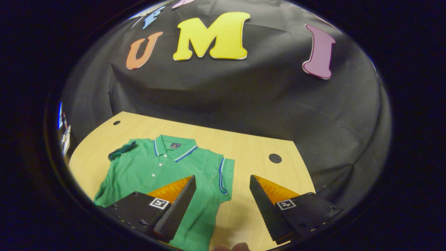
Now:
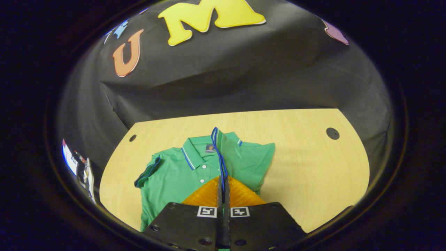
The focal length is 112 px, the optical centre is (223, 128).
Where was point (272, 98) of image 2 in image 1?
[233, 121]
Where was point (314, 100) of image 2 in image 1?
[269, 129]
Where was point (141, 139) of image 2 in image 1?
[123, 125]
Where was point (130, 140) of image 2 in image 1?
[114, 123]
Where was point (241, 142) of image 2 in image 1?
[196, 147]
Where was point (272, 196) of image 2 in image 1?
[206, 188]
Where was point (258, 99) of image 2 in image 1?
[222, 120]
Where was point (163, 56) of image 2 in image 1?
[165, 65]
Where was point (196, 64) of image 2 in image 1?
[186, 82]
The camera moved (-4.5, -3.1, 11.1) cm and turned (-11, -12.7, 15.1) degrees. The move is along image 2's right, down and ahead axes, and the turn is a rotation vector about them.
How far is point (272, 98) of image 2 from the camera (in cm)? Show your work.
In image 1: (233, 121)
Lens distortion: too large to triangulate
Depth: about 36.0 cm
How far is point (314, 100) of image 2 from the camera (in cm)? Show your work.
In image 1: (269, 129)
Lens distortion: too large to triangulate
Depth: about 30.3 cm
